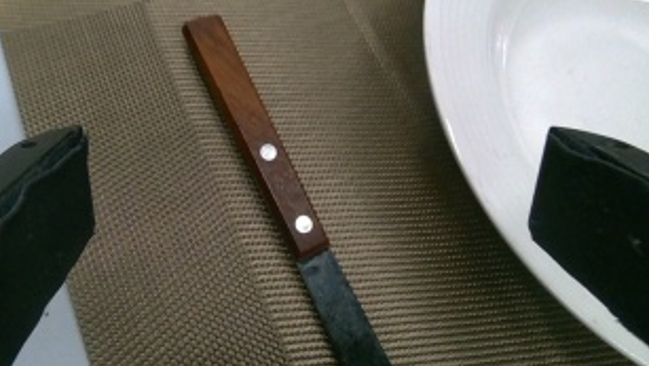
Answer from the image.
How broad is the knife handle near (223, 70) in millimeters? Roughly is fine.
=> 14 millimetres
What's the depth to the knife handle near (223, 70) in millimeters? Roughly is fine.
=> 173 millimetres
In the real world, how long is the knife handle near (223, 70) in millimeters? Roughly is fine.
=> 99 millimetres
